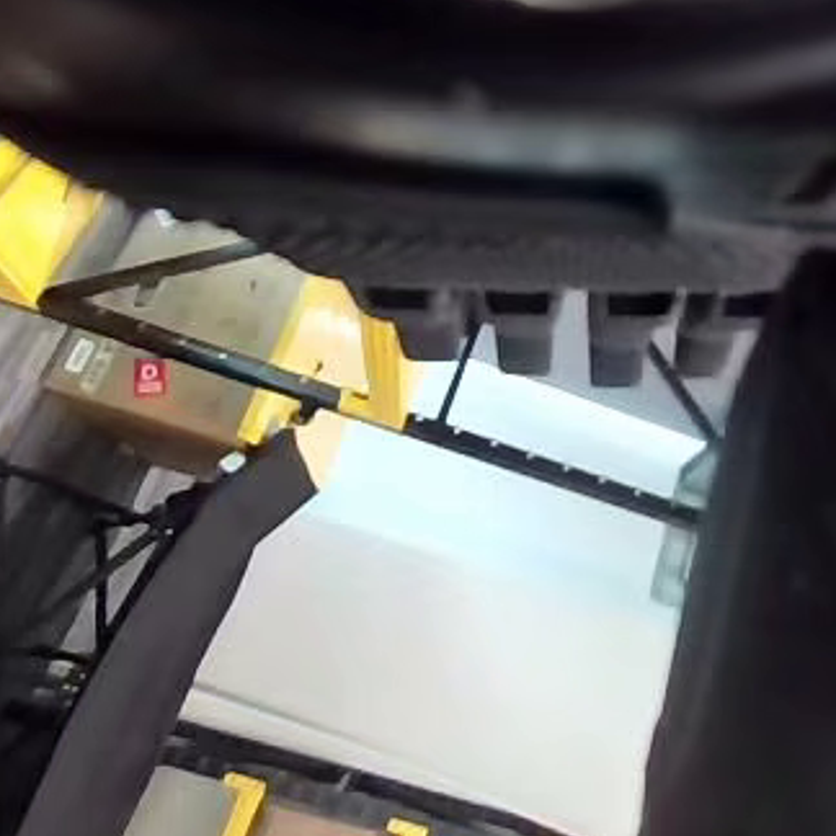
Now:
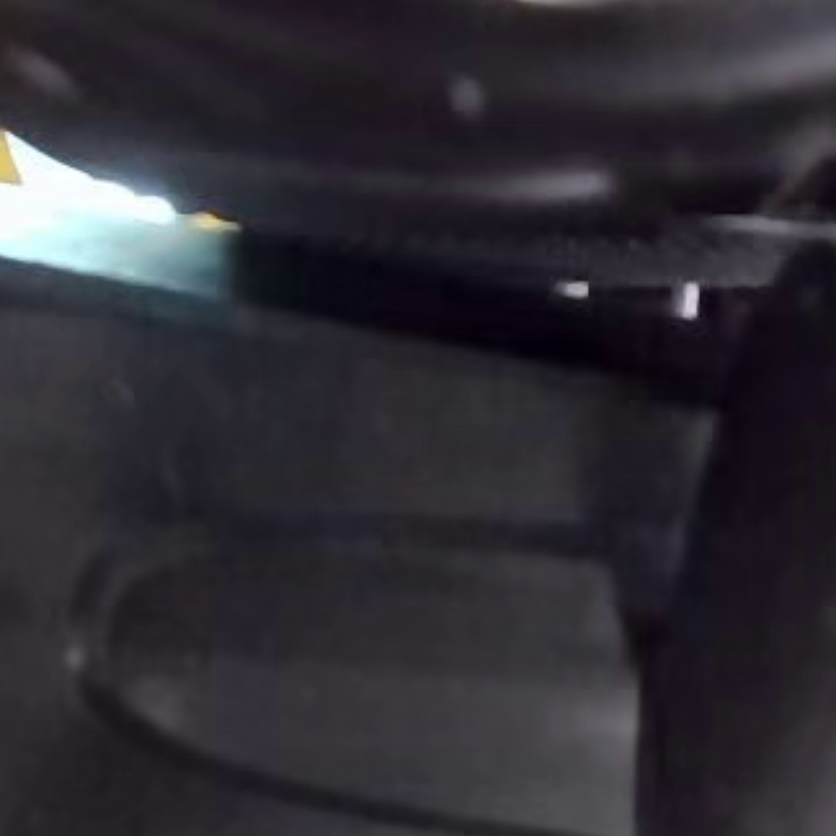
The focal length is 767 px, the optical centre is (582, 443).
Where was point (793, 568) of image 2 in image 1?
on the gripper
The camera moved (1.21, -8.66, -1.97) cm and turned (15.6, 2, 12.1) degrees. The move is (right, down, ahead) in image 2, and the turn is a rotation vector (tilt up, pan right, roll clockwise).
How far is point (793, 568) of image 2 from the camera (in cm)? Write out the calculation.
Same point in image 1: it moves with the camera, so can't triangulate
Depth: about 6.3 cm
